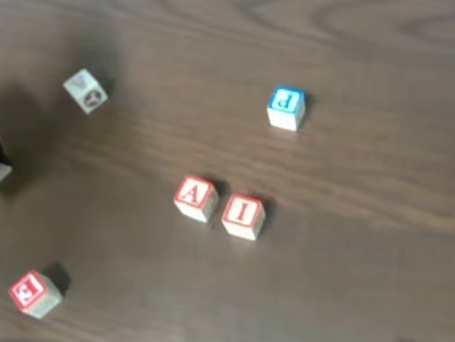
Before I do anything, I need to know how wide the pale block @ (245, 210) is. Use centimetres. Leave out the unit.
3.8
